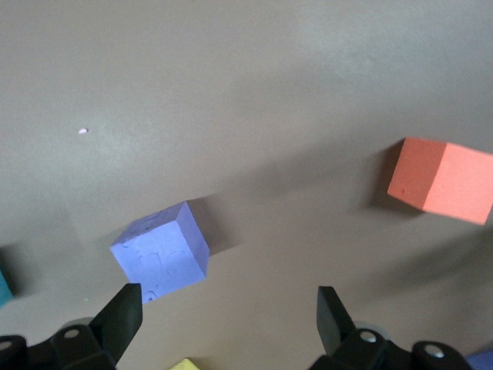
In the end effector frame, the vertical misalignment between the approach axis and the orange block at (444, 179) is 6 cm up.
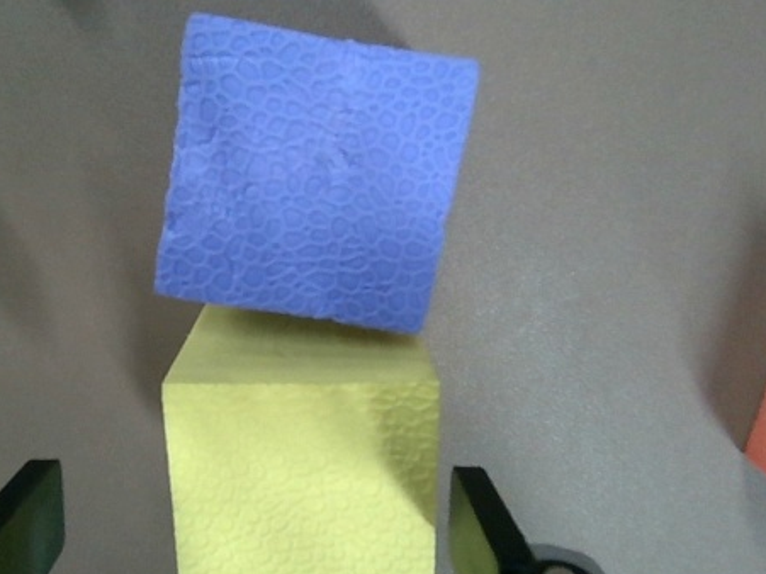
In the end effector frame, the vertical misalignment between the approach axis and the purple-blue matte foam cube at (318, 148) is 9 cm up.
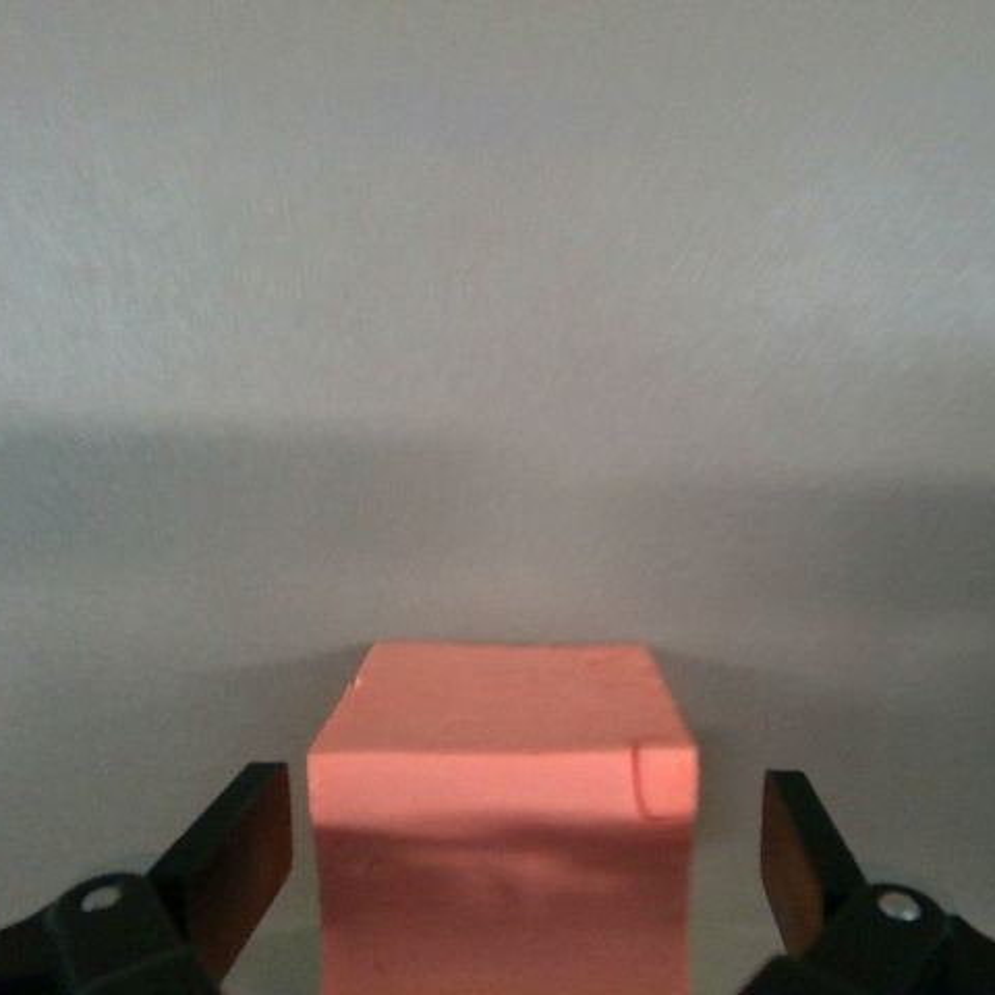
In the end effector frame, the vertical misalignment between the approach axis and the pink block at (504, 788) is 2 cm up.
